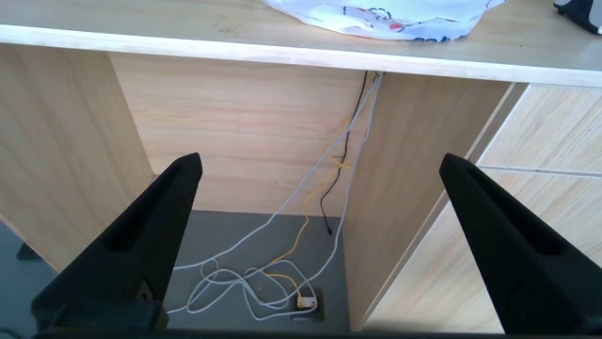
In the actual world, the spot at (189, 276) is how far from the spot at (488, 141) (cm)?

106.6 cm

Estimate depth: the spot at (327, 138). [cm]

104.5 cm

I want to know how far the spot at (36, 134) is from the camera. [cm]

63.1 cm

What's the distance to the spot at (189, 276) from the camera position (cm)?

114.1 cm

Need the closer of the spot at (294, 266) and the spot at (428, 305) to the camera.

The spot at (428, 305)

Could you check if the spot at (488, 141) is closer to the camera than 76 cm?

Yes

